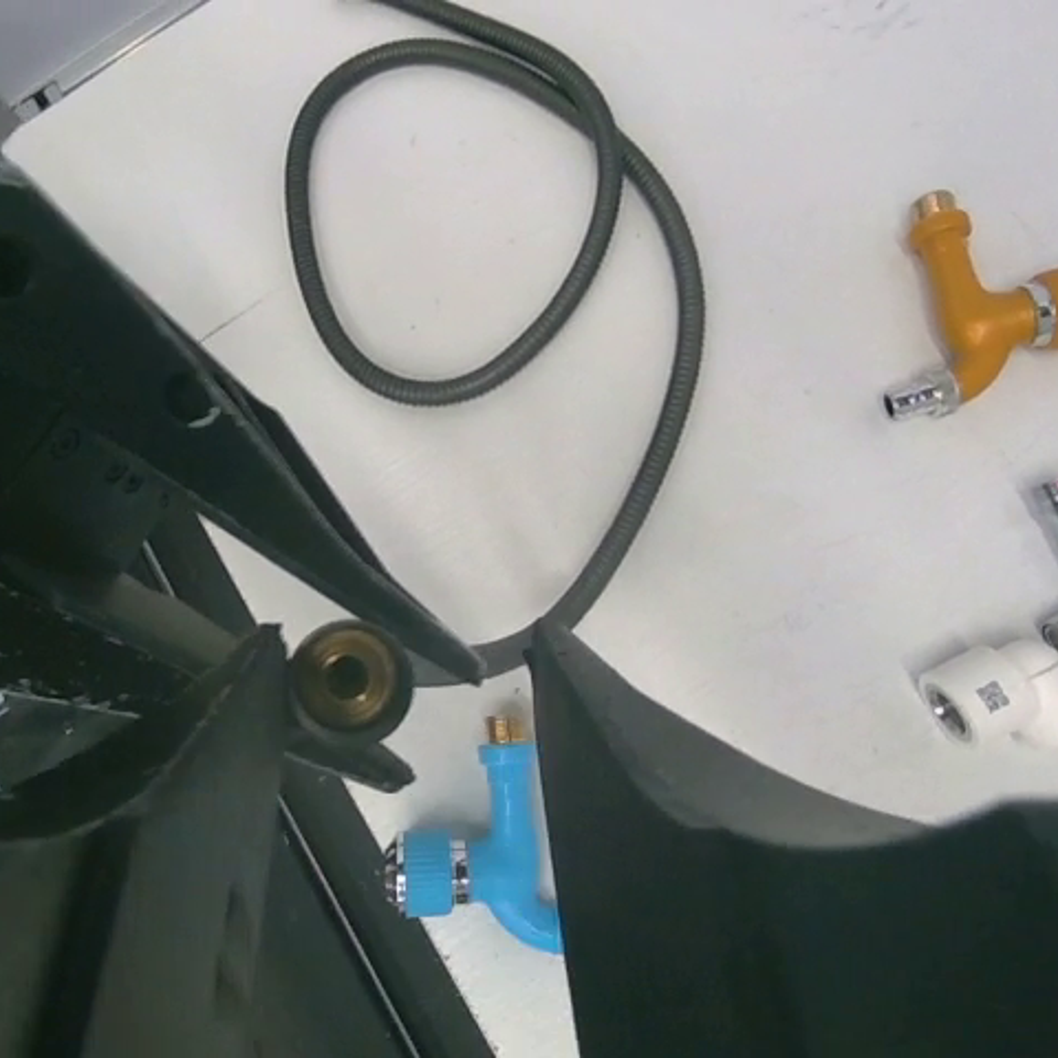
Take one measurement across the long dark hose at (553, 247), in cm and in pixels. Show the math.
True size ≈ 19.1 cm
Edge pixels: (378, 394), (652, 165)
Size in pixels = √((652 - 378)² + (394 - 165)²) = 357 px
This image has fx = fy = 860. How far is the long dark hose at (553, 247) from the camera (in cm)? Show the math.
Depth = focal length · true size / size in pixels = 860 · 19.1 / 357 = 46.0 cm
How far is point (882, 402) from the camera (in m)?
0.424
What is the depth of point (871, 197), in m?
0.450
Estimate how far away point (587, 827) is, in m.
0.099
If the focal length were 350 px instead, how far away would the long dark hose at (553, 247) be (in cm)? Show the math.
Depth = focal length · true size / size in pixels = 350 · 19.1 / 357 = 18.7 cm
